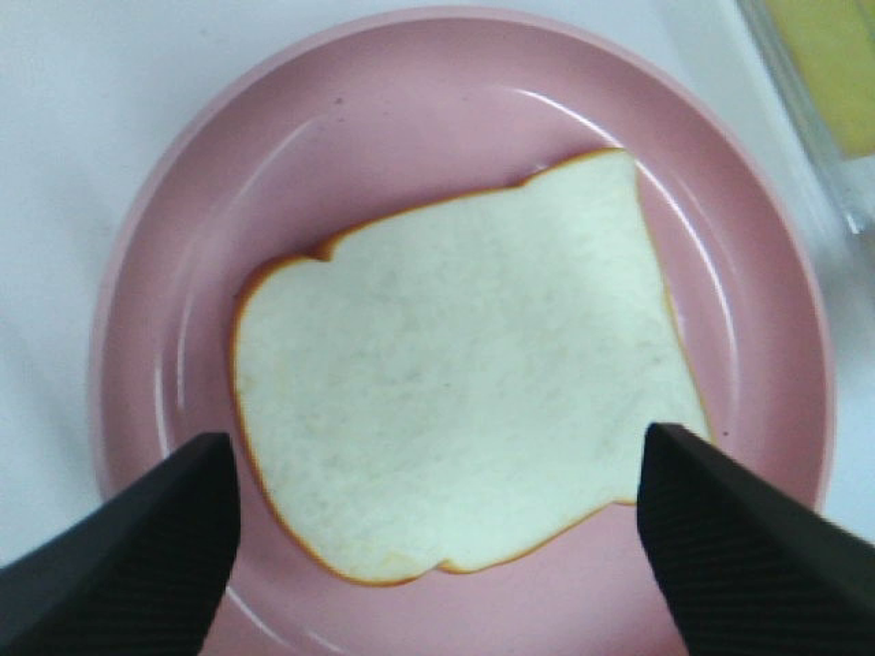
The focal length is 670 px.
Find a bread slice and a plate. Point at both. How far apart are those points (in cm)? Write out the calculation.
Bread slice: pixel (451, 383), depth ≈ 18.3 cm
Plate: pixel (393, 112), depth ≈ 20.1 cm
Difference in the image plane ≈ 8.0 cm
Depth difference = 20.1 − 18.3 = 1.8 cm
Straight-line distance = √(difference in the image plane² + depth difference²) = √(8.0² + 1.8²) = 8.2 cm
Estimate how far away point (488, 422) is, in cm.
18.5
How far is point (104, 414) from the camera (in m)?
0.162
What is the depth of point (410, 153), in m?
0.205
